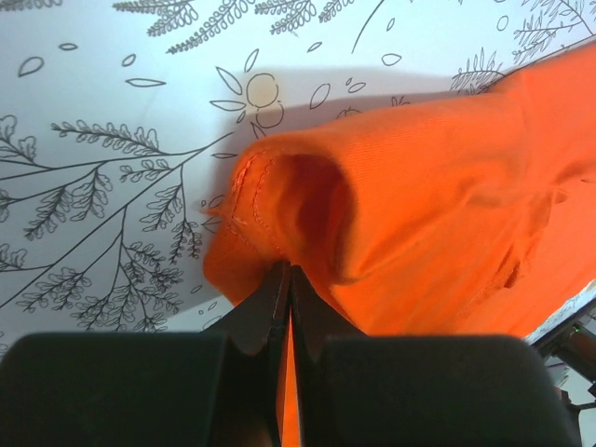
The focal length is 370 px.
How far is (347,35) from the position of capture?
114 mm

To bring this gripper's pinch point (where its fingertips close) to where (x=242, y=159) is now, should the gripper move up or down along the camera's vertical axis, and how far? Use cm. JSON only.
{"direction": "up", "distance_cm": 3.8}

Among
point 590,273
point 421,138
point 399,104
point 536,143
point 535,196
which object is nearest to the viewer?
point 421,138

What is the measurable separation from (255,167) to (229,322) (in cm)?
4.9

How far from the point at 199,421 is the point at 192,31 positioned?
0.299 feet

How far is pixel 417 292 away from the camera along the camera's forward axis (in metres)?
0.21

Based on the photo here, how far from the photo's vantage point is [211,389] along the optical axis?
0.102 ft

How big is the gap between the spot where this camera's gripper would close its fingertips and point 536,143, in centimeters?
14.4

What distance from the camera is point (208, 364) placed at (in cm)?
3.2

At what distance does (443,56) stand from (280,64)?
0.07m

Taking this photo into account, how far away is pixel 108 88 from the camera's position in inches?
3.47

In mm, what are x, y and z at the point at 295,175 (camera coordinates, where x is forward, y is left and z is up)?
(121, -2, 17)

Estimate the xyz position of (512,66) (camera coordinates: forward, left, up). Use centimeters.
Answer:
(16.3, -10.0, 7.2)

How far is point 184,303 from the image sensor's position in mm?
136

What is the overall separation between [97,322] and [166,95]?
7.8cm

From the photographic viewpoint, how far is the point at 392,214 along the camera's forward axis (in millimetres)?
127

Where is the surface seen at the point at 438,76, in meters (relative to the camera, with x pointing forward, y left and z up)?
(0.142, -0.058, 0.059)

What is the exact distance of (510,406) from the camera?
3.0 centimetres

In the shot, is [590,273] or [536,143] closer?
[536,143]

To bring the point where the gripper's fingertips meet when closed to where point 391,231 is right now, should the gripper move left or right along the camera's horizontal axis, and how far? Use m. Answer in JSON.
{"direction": "right", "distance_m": 0.039}

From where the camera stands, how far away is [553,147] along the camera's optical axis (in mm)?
201

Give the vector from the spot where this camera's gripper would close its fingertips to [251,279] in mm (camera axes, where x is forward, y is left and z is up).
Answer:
(-13, 13, -2)

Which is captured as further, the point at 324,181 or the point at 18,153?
the point at 324,181

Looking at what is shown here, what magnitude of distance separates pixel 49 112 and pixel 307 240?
0.09 m

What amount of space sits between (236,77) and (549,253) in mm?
323

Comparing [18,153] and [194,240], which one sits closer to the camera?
[18,153]

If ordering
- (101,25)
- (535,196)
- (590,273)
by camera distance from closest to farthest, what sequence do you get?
(101,25), (535,196), (590,273)
